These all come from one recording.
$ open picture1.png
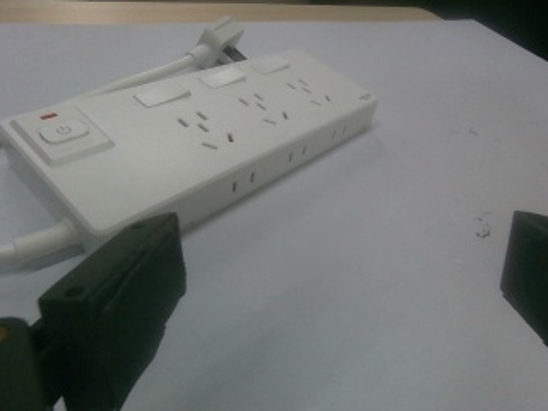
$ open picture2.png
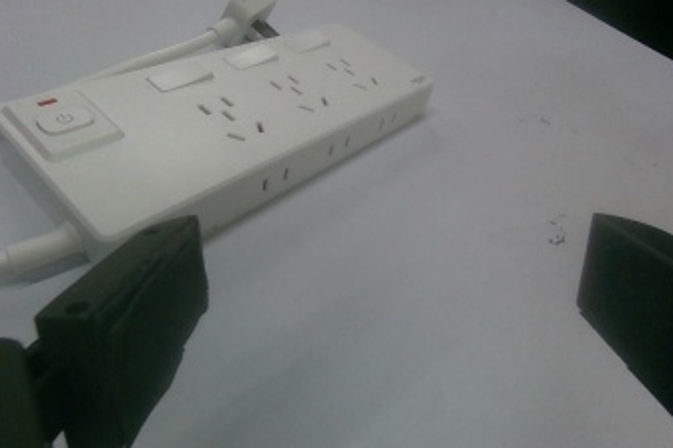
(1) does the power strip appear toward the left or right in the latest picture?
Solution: left
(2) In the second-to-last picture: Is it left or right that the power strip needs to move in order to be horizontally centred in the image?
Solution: right
